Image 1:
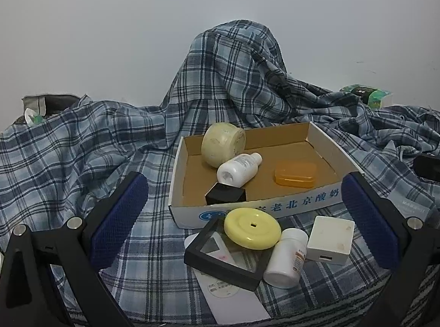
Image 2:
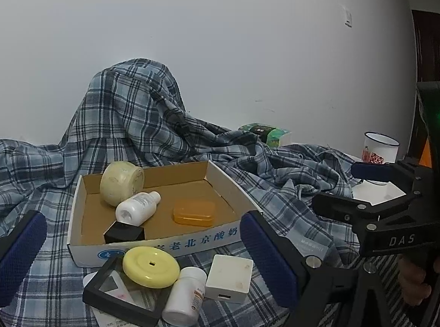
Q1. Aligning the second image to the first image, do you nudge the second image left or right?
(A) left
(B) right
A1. (B) right

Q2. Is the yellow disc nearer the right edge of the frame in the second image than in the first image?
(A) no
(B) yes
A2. (A) no

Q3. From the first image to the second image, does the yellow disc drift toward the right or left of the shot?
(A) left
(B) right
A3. (A) left

